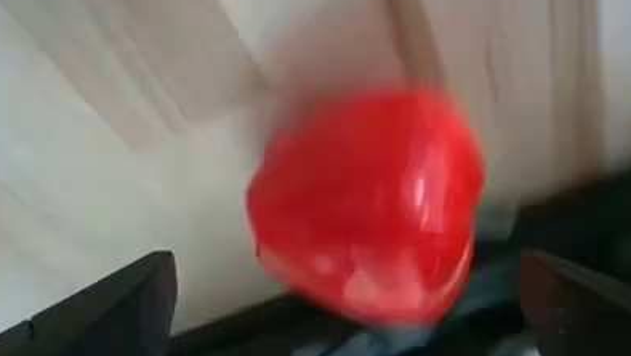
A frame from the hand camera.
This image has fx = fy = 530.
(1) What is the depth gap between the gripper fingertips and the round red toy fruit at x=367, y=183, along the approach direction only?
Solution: About 24 mm, forward only.
